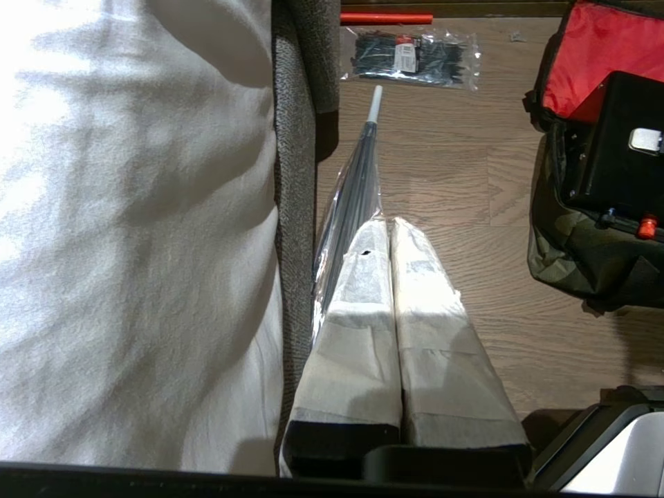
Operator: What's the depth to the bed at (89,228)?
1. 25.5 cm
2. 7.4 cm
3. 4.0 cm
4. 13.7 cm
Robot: 4.
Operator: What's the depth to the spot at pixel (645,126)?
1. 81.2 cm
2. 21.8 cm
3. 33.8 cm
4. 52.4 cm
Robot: 4.
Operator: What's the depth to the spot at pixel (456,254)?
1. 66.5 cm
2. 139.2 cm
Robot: 1.
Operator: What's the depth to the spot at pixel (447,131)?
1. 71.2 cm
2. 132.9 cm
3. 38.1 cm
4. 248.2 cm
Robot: 1.
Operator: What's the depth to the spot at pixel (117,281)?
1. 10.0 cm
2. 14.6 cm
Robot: 2.
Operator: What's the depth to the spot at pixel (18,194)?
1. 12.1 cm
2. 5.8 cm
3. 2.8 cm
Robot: 1.
